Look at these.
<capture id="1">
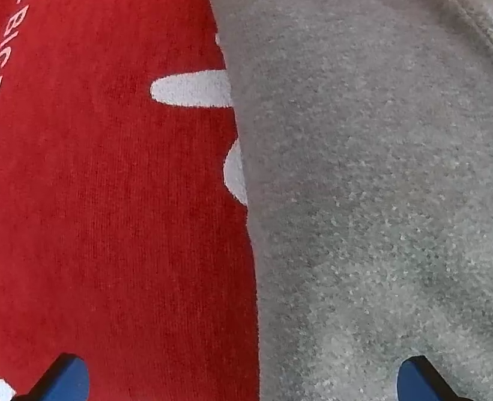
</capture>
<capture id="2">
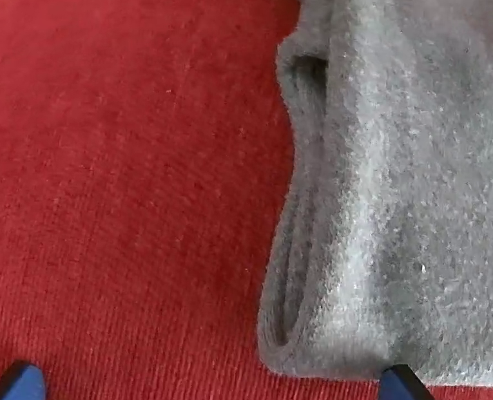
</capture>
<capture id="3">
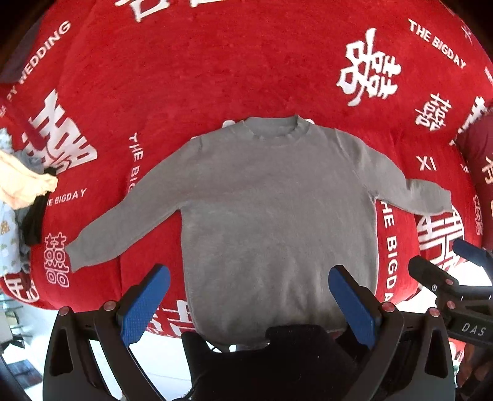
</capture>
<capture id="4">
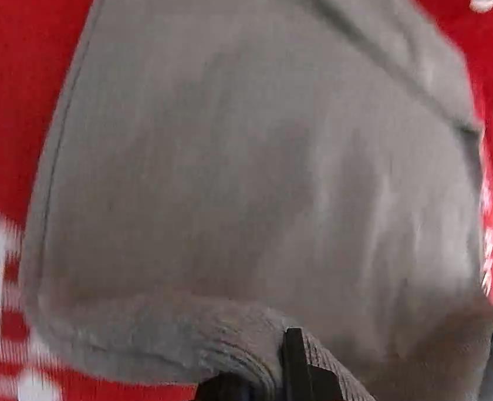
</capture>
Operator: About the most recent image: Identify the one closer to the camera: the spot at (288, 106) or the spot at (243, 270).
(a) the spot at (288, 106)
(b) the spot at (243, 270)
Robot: (b) the spot at (243, 270)
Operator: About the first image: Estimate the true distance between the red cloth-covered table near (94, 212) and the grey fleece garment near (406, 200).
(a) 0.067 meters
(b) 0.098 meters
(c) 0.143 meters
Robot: (c) 0.143 meters
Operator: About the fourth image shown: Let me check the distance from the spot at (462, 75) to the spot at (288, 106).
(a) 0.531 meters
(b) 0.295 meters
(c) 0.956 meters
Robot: (b) 0.295 meters
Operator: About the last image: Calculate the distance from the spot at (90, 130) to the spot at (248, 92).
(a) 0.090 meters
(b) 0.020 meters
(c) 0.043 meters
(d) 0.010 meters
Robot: (a) 0.090 meters
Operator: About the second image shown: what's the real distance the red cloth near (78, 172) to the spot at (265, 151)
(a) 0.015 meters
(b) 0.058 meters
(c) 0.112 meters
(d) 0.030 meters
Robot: (b) 0.058 meters
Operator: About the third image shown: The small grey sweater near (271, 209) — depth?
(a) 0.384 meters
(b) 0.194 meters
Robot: (a) 0.384 meters
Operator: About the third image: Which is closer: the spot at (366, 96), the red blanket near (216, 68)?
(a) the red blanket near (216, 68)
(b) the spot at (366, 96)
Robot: (a) the red blanket near (216, 68)
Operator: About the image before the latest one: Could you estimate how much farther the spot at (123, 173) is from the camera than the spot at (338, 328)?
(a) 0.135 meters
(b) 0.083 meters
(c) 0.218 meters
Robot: (a) 0.135 meters
